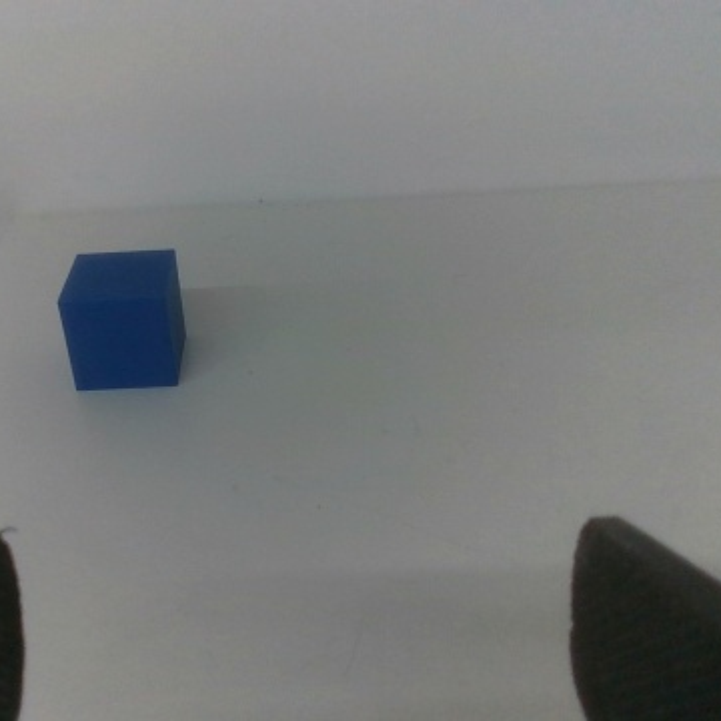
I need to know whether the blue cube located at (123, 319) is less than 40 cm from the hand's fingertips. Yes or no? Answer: Yes.
